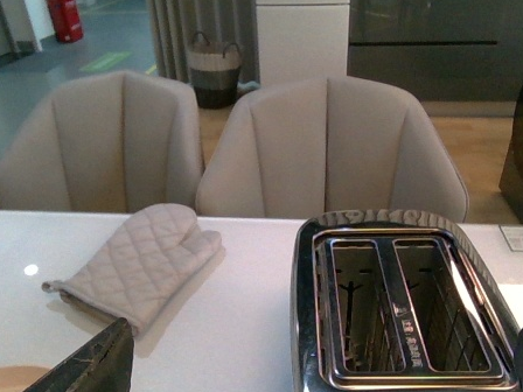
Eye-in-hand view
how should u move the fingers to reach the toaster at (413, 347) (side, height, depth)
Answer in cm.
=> 7.5 centimeters right, 14.4 centimeters down, 14.8 centimeters forward
